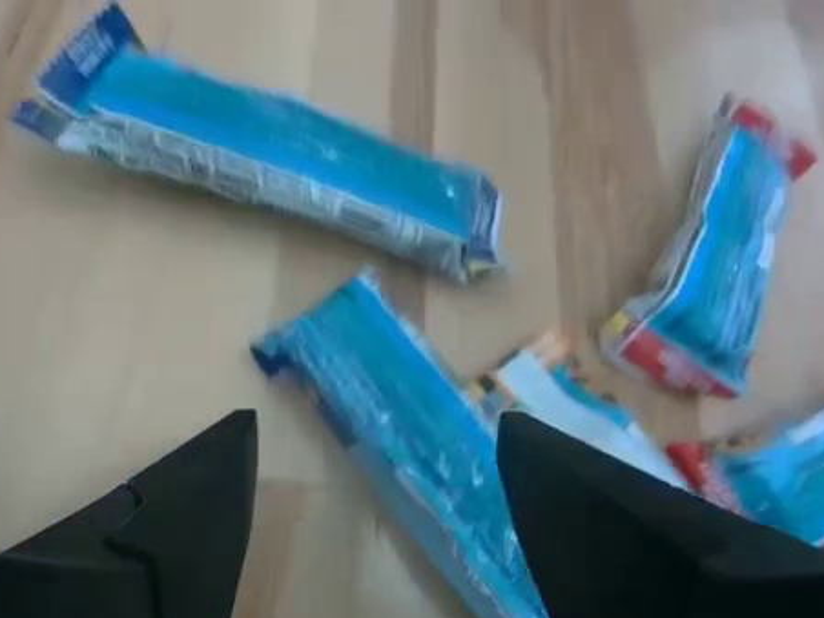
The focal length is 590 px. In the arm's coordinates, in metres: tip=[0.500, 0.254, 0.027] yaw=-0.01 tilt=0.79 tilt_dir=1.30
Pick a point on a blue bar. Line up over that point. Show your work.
Blue bar: pixel (405, 454)
Where the gripper would land: (348, 455)
Gap right in the picture ≈ 0.012 m
Gap up in the picture ≈ 0.000 m
Picture right, in the arm's axes = (cos(yaw), sin(yaw)) = (cos(-0.01), sin(-0.01)) = (1.000, -0.010)
Picture up, in the arm's axes = (-sin(yaw), cos(yaw)) = (0.010, 1.000)
Move = gap right * picture right + gap up * picture up = 0.012 * (1.000, -0.010) + 0.000 * (0.010, 1.000) = (0.012, 0.000) m
New position = tip + move = (0.500, 0.254) + (0.012, 0.000) = (0.512, 0.254) m
Distance to move = sqrt(0.012^2 + 0.000^2) = 0.012 m
Lined up before moving (within 0.02 m)? 0.012 < 0.02, so yes
